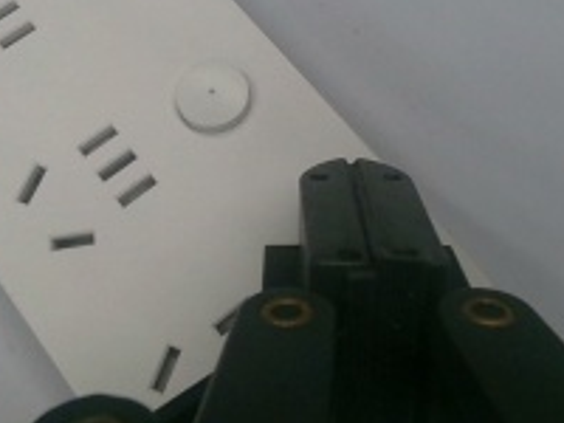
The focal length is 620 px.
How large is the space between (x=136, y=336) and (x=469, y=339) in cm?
5.8

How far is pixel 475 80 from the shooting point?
0.153 m

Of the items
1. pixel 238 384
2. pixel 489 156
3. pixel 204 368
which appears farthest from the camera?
pixel 489 156

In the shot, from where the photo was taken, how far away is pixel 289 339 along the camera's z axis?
6.6cm

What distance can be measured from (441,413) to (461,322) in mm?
11

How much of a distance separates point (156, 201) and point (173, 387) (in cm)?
3.2

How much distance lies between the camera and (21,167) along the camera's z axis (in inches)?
4.38

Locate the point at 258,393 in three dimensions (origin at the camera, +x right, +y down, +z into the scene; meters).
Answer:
(-0.002, 0.017, 0.059)

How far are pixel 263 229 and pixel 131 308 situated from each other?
26 mm

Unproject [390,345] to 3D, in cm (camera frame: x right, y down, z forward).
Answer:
(1.3, 1.6, 7.5)

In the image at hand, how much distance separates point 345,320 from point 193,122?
5.4 cm

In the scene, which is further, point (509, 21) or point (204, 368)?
point (509, 21)

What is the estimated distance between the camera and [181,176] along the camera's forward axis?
0.364ft

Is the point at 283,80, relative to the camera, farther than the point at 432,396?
Yes

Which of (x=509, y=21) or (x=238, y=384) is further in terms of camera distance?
(x=509, y=21)

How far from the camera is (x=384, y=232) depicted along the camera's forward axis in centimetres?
7.7

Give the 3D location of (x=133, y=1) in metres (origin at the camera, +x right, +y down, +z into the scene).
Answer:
(-0.030, -0.042, 0.121)

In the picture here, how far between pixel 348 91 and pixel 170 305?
74 mm

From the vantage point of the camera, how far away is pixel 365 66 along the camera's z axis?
0.153 m

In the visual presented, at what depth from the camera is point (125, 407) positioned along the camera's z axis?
61 mm

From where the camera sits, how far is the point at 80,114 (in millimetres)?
114

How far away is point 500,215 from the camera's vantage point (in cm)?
14.3

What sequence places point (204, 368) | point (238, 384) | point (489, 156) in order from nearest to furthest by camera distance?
point (238, 384) < point (204, 368) < point (489, 156)
